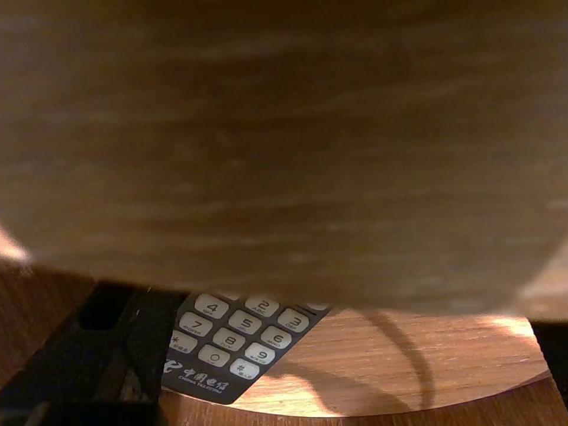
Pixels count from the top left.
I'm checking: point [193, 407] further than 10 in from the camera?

No.

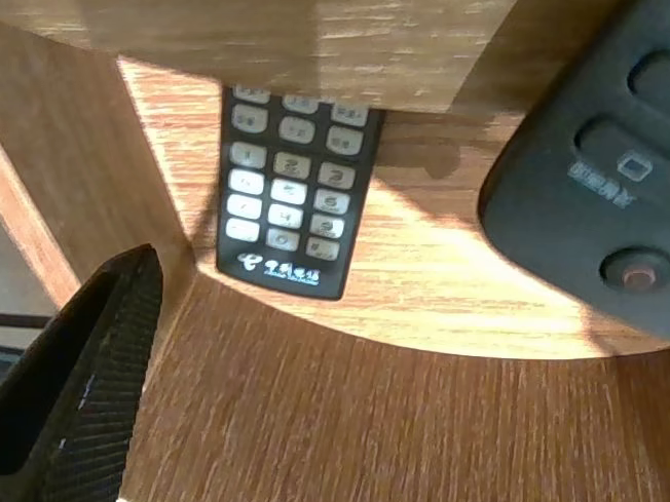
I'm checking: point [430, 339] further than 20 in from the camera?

No.

